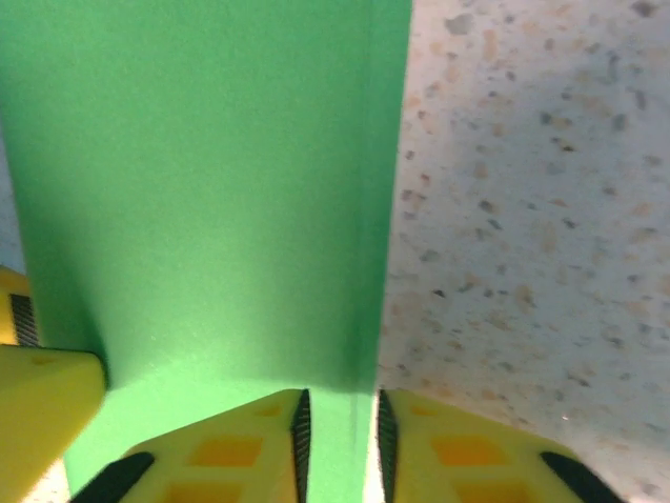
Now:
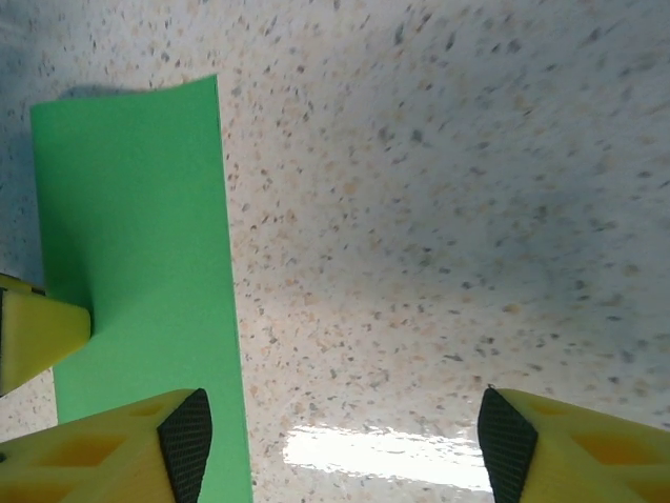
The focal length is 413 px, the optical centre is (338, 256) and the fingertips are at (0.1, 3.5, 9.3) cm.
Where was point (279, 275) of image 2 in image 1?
[472, 379]
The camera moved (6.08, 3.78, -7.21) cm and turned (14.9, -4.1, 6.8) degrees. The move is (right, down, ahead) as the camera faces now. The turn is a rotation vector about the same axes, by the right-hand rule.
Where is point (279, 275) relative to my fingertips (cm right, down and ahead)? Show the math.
Match in image 1: (472, 379)
Lens distortion: small
Corrected for the turn = (472, 379) rotated by (-14.9, 4.1, -6.8) degrees = (547, 492)
Parallax in x = 547 − 279 = 268 px
Pixels from centre = 547 − 338 = 209 px
Depth = (focal length × move right − pixels from centre × move ahead) / parallax = (413 × 6.08 − 209 × (-7.21)) / 268 = (2511.04 − (-1506.89)) / 268 = 4017.93 / 268 = 15.0 cm
Right of the camera = (x − centre x) × depth / focal length = (279 − 338) × 15.0 / 413 = -2.1 cm
Down from the camera = (y − centre y) × depth / focal length = (275 − 256) × 15.0 / 413 = 0.7 cm
Offset = (right, down, depth) − fingertips = (-2.1, 0.7, 15.0) − (0.1, 3.5, 9.3) = (-2.2, -2.8, 5.7) cm
Would closing now pinch that exact spot? no
